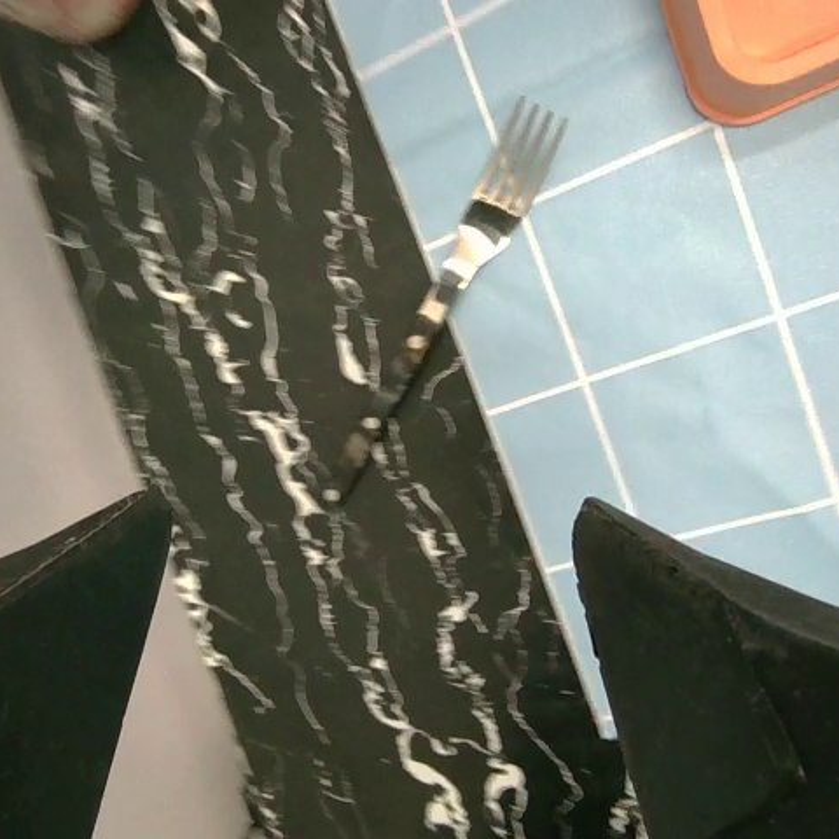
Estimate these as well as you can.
What depth does the camera see the fork at (518, 166) at in inches? Number only.

11.7

At what distance from the camera does the marble at (381, 638) appear in inches? Number only.

14.7

how much to nudge the hand left or right for the marble at (381, 638)
Answer in inches.

right: 0.2

Before grasping the fork at (518, 166), should you move the gripper right?

yes

